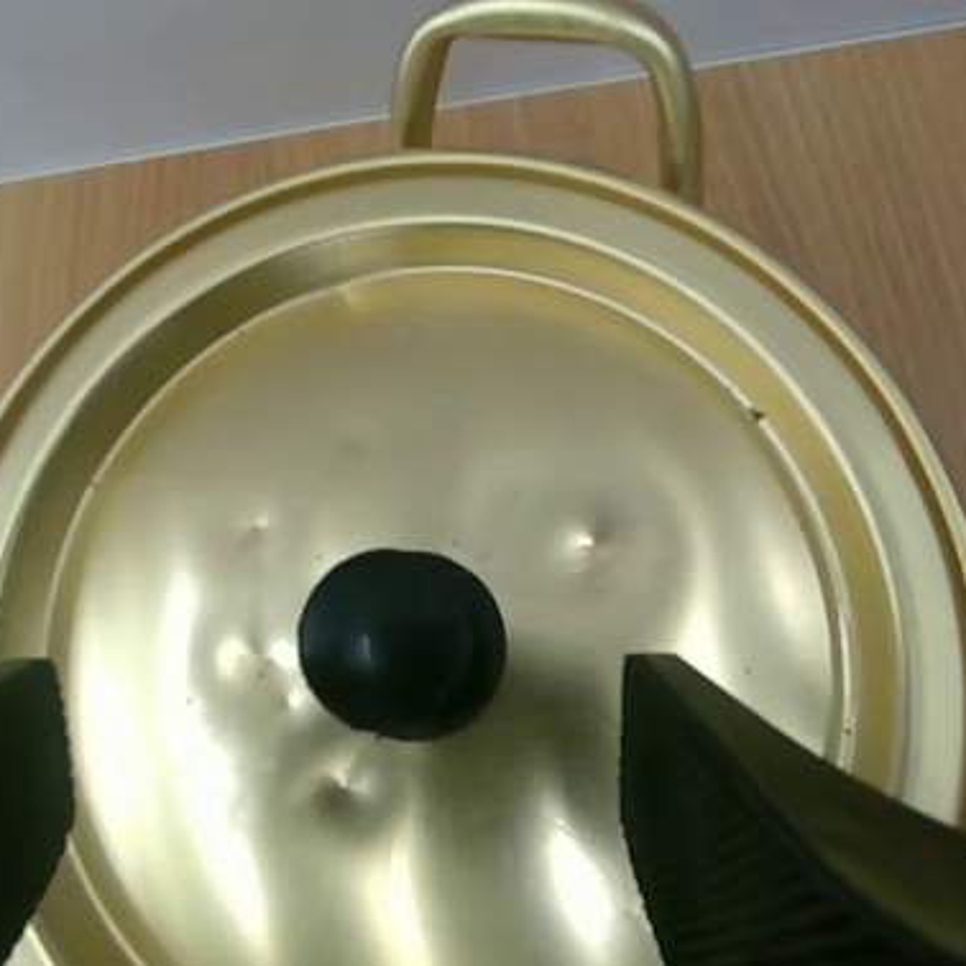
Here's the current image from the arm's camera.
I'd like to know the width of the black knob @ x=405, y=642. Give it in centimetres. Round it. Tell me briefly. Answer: I'd say 3 cm.
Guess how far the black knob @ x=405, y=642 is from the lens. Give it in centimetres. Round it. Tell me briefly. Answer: Its depth is about 13 cm.
